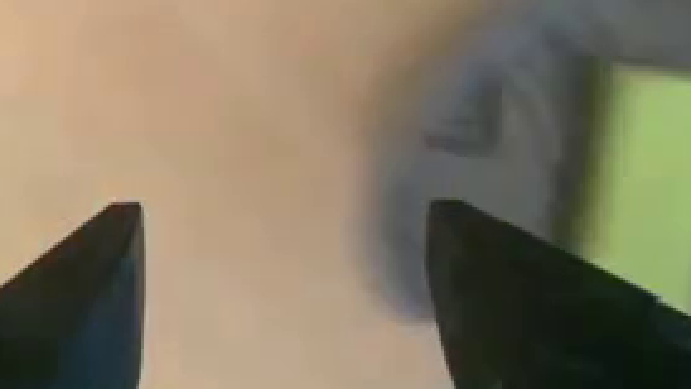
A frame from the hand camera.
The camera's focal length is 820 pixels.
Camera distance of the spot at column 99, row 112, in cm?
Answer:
Approximately 21.6 centimetres.
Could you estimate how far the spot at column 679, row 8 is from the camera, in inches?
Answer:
Approximately 8.9 inches.
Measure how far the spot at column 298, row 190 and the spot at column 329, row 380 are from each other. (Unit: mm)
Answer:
Approximately 56 millimetres.
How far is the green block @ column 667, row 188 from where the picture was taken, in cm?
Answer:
Approximately 22.7 centimetres.
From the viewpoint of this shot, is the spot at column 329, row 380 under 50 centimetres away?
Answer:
Yes.
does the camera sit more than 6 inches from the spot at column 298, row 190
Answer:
Yes.
